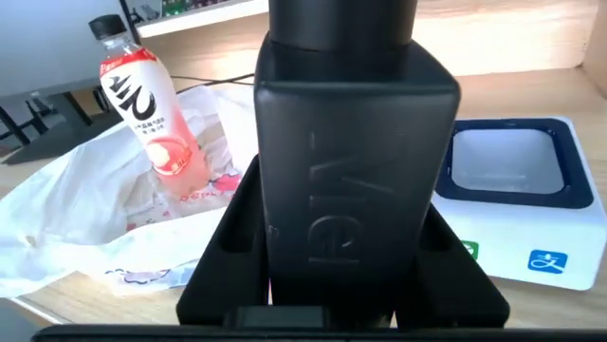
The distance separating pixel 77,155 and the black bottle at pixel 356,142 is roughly 43 cm.
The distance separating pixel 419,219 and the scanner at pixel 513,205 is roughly 17 cm.
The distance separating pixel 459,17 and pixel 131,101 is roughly 46 cm.
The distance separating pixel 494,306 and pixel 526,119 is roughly 25 cm.
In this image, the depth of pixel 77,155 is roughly 37 cm.
